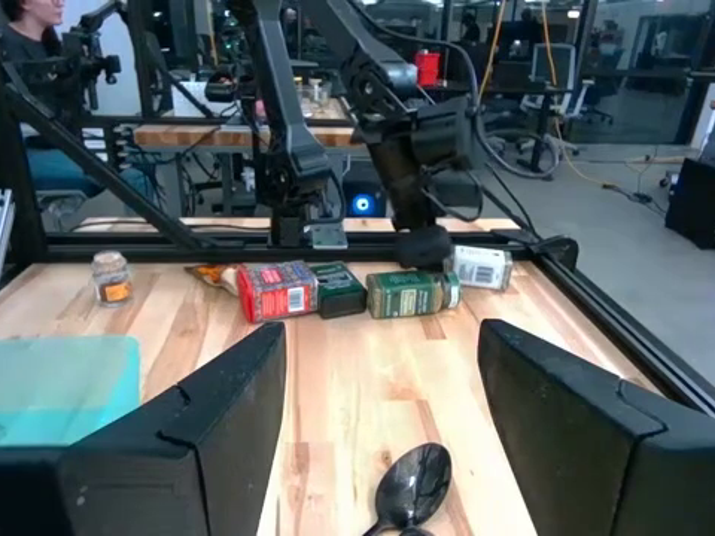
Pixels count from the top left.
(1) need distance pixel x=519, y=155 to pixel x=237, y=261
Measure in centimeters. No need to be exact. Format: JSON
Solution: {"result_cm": 445}
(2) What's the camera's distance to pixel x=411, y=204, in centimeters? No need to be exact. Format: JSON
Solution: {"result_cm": 58}
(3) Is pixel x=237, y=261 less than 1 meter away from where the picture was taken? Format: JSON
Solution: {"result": true}
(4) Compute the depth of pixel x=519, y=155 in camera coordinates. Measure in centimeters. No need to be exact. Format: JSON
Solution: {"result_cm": 466}
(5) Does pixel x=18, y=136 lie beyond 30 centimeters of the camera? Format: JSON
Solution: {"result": true}
